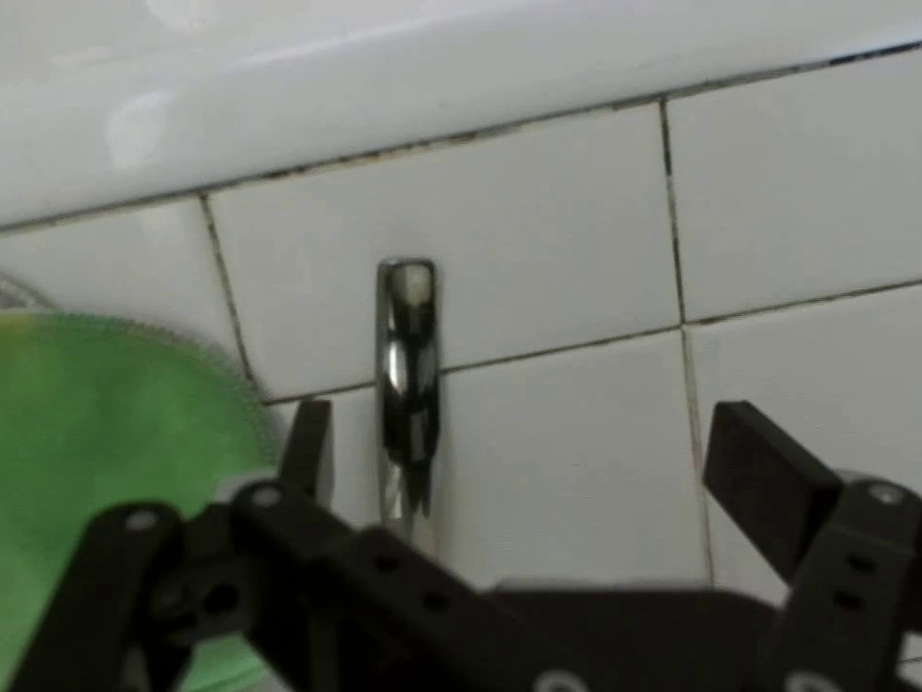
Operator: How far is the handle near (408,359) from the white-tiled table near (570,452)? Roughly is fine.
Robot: About 5 cm
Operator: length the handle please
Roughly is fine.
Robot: About 7 cm
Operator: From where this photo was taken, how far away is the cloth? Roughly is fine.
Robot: About 17 cm
